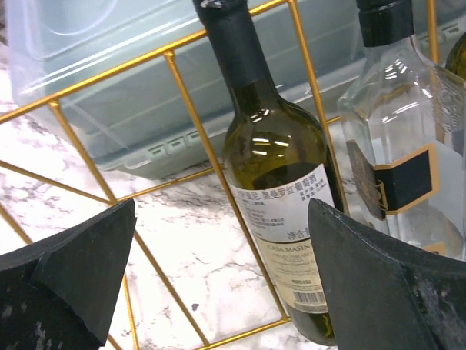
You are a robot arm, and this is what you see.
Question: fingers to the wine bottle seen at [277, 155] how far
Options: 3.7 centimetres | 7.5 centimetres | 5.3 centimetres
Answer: 5.3 centimetres

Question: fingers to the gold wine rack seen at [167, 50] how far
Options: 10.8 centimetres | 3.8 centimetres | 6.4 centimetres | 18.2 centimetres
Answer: 10.8 centimetres

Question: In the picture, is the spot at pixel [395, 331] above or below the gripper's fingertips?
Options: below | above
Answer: below

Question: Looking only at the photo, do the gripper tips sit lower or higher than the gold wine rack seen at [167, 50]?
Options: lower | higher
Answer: lower

